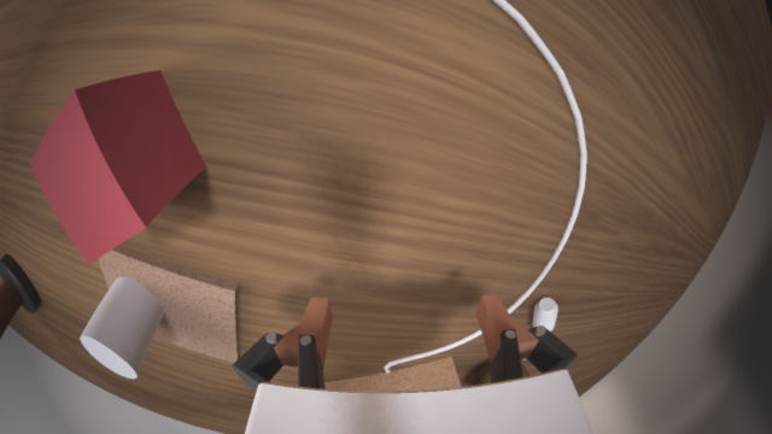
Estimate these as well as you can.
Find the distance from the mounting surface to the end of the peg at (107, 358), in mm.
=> Approx. 58 mm
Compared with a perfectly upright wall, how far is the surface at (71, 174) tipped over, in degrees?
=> Approx. 90°
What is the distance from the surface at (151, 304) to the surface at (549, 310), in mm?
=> Approx. 310 mm
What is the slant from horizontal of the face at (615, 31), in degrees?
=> Approx. 0°
